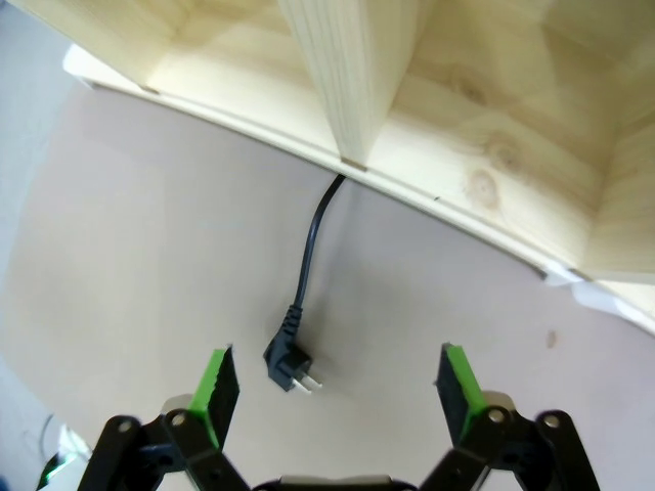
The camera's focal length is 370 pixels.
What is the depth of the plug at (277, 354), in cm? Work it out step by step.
Real span ≈ 3.2 cm
Endpoints: (264, 358), (301, 349)
Span in the image = √((301 − 264)² + (358 − 349)²) = 38 px
Distance = focal length × real span / span in the image = 370 × 3.2 / 38 = 31.2 cm
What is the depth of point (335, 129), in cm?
18.9
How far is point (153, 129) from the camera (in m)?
0.339
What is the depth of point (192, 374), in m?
0.326
